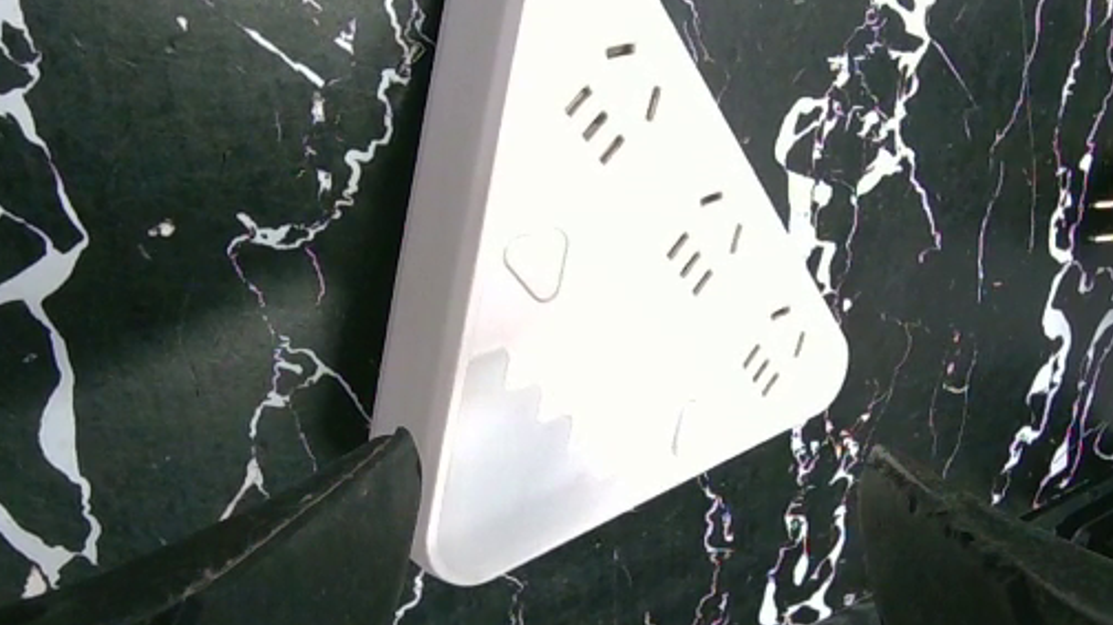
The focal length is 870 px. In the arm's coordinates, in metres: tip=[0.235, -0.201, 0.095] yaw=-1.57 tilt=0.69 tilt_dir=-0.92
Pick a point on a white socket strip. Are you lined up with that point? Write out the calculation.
White socket strip: pixel (612, 323)
Spot straight below the gripper: (537, 365)
Offset right in the image: about 0.019 m
Offset up in the image: about 0.003 m
Image right, in the arm's axes = (cos(yaw), sin(yaw)) = (cos(-1.57), sin(-1.57)) = (0.001, -1.000)
Image up, in the arm's axes = (-sin(yaw), cos(yaw)) = (1.000, 0.001)
Move = offset right * image right + offset up * image up = 0.019 * (0.001, -1.000) + 0.003 * (1.000, 0.001) = (0.003, -0.019) m
Target = tip + move = (0.235, -0.201) + (0.003, -0.019) = (0.238, -0.220) m
Length of the move = sqrt(0.003^2 + (-0.019)^2) = 0.019 m
Lined up (within 0.02 m)? 0.019 < 0.02, so yes
